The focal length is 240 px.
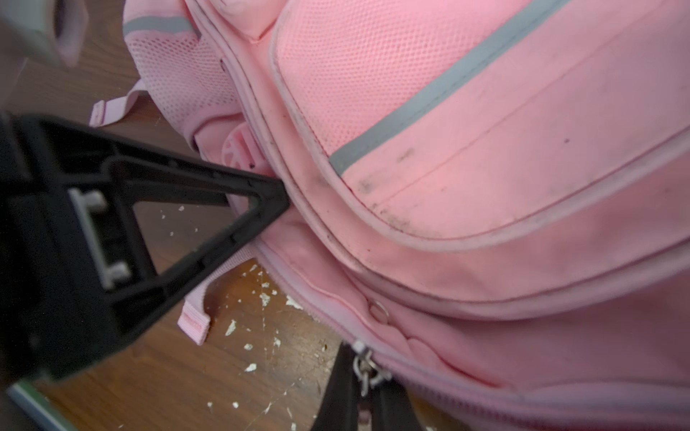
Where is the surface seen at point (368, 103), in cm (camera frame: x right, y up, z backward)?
(0.8, 4.4, -10.1)

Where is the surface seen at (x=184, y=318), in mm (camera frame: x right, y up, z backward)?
(-137, -80, -201)

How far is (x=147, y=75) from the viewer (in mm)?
160

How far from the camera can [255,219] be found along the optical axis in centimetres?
11.2

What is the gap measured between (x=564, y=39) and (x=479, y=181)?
0.052m

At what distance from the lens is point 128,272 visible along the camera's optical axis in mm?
77

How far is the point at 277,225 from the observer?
12.7cm

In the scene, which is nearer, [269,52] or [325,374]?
[269,52]

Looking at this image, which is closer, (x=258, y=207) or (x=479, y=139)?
(x=479, y=139)

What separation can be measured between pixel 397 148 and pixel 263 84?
8.6cm

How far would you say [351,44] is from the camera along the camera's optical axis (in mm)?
107

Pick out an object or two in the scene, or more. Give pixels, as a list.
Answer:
- pink zipper track [483,398]

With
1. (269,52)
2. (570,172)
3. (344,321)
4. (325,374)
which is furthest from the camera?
(325,374)

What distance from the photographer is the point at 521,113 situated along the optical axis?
8.2 centimetres

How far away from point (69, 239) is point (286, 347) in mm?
141

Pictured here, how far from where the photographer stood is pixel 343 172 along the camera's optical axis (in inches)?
4.11

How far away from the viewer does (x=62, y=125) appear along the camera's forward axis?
0.076 meters

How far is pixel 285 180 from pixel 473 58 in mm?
92
